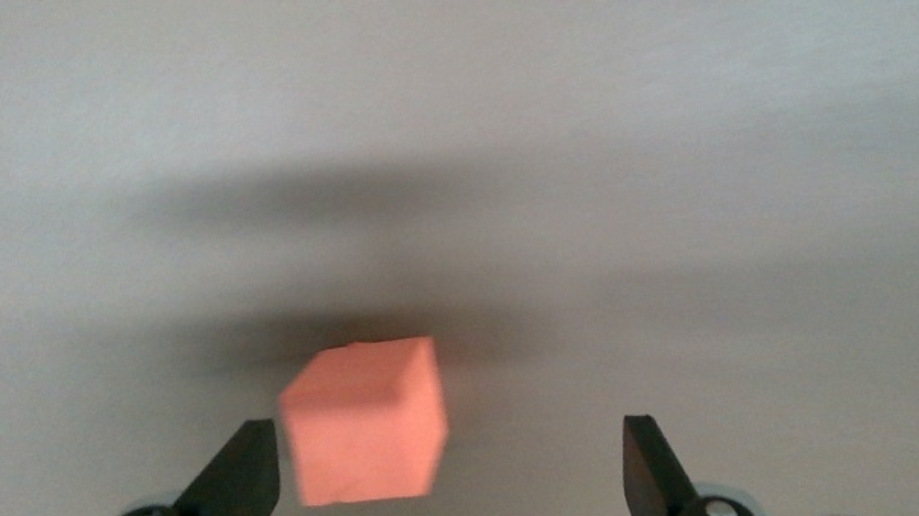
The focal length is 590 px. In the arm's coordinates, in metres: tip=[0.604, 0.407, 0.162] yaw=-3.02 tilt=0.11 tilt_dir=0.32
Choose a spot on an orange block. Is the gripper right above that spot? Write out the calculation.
Orange block: at (362, 413)
Spot straight below the gripper: (497, 284)
Error right in the image ≈ -0.052 m
Error up in the image ≈ -0.037 m
Image right, in the arm's axes = (cos(yaw), sin(yaw)) = (cos(-3.02), sin(-3.02)) = (-0.993, -0.121)
Image up, in the arm's axes = (-sin(yaw), cos(yaw)) = (0.121, -0.993)
Move = error right × image right + error up × image up = -0.052 × (-0.993, -0.121) + (-0.037) × (0.121, -0.993) = (0.047, 0.043) m
Goal = tip + move = (0.604, 0.407) + (0.047, 0.043) = (0.651, 0.450) m
Distance to move = √(0.047² + 0.043²) = 0.064 m
Lined up (within 0.02 m)? 0.064 ≥ 0.02, so no
